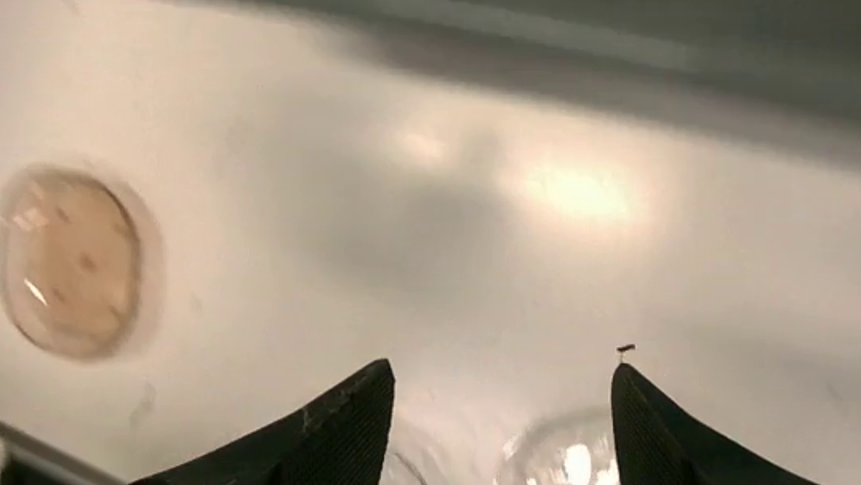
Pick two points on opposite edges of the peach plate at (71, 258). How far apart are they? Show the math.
True size ≈ 14.9 cm
Opposite edges: (70, 172), (70, 357)
Size in the image = 357 - 172 = 185 px
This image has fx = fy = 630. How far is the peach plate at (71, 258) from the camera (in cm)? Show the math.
Depth = focal length * true size / size in the image = 630 * 14.9 / 185 = 50.7 cm
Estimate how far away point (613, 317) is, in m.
0.373
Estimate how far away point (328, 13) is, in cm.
25.7
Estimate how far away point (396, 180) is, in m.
0.408
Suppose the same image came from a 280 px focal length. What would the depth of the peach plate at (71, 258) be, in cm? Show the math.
Depth = focal length * true size / size in the image = 280 * 14.9 / 185 = 22.6 cm
